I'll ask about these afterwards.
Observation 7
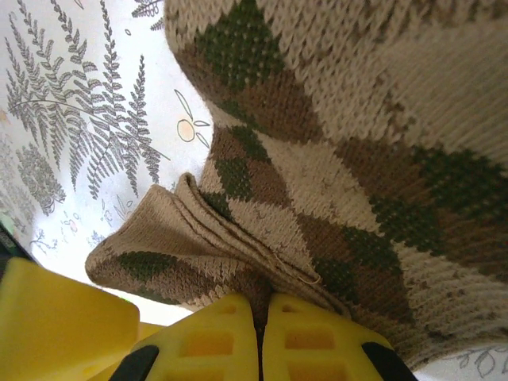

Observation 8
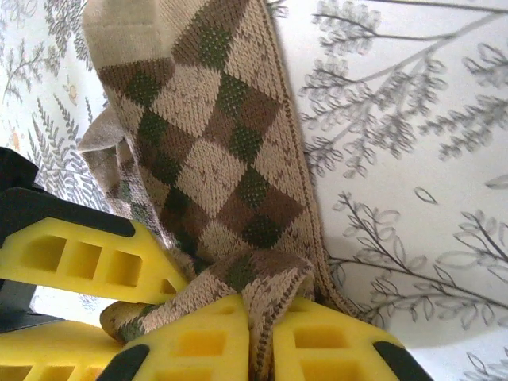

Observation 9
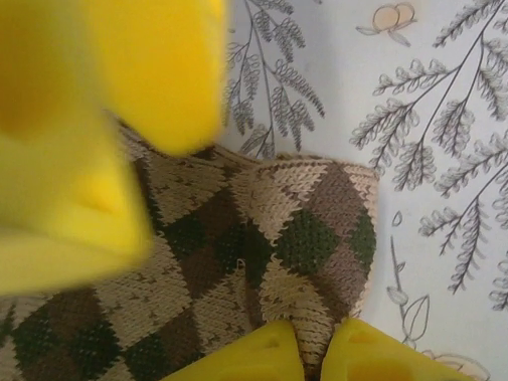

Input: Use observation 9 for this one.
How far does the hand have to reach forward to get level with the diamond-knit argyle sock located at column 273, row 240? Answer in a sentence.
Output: In the gripper's forward direction, the gap from the tips to the diamond-knit argyle sock located at column 273, row 240 measures 0.6 cm.
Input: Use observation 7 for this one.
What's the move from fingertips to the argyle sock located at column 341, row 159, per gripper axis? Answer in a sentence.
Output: The TCP reaches the argyle sock located at column 341, row 159 after a tool-frame translation of 1.7 cm right, 5.0 cm up and 0.8 cm back.
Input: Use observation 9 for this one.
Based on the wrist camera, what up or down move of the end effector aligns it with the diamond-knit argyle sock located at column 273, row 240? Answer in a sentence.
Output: The up/down move of the end effector in its own frame that lines it up with the diamond-knit argyle sock located at column 273, row 240 is 2.5 cm up.
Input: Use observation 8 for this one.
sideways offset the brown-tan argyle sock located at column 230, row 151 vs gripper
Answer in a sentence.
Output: I need to move sideways to line up with the brown-tan argyle sock located at column 230, row 151, and the move is 1.0 cm left.
